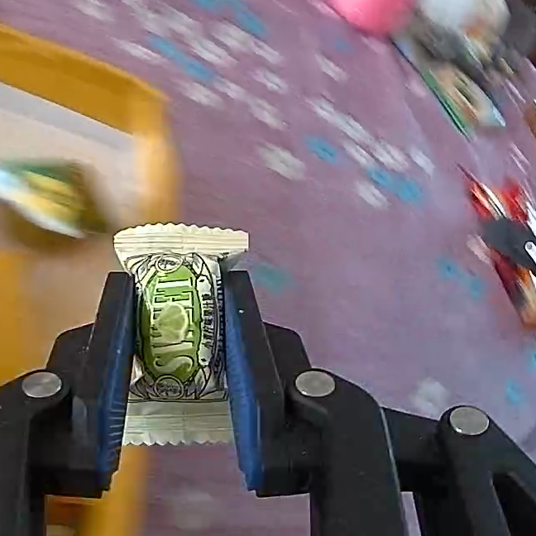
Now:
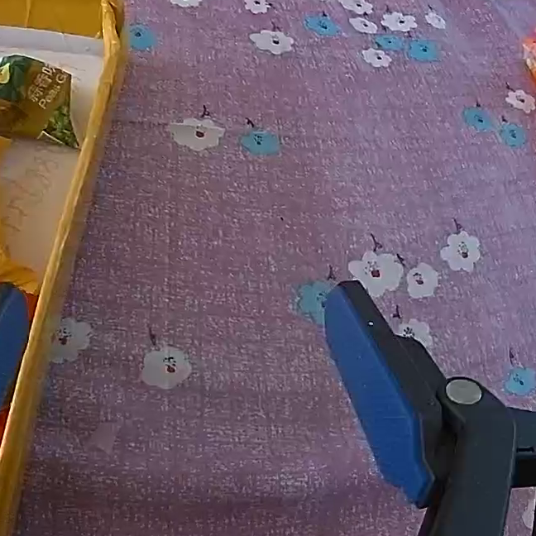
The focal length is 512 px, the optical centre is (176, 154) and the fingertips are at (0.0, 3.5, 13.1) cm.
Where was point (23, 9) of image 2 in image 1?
[44, 77]
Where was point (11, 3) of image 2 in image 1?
[31, 66]
